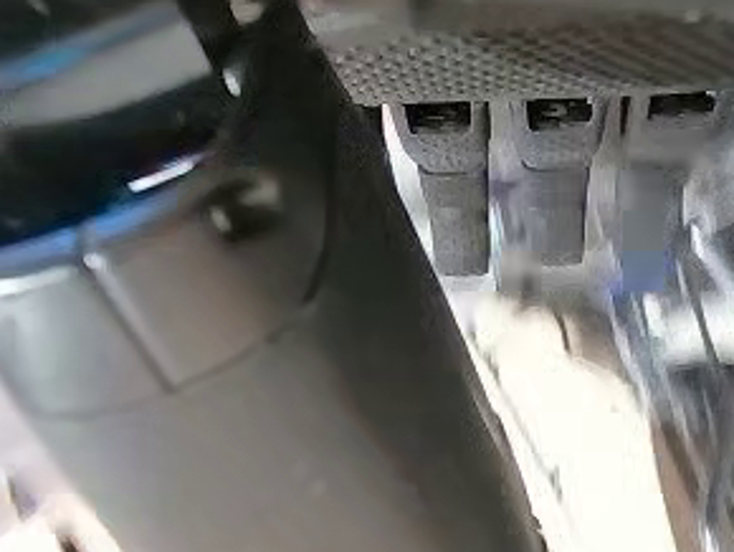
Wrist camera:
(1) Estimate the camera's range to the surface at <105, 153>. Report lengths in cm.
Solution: 5.8 centimetres
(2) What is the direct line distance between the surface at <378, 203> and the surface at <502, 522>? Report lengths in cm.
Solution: 3.4 centimetres
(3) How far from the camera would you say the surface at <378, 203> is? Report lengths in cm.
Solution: 6.5 centimetres
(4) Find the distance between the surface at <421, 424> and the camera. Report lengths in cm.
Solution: 6.5 centimetres
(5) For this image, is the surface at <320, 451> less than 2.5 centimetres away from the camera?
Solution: no
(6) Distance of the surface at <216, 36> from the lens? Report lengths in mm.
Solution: 56 millimetres
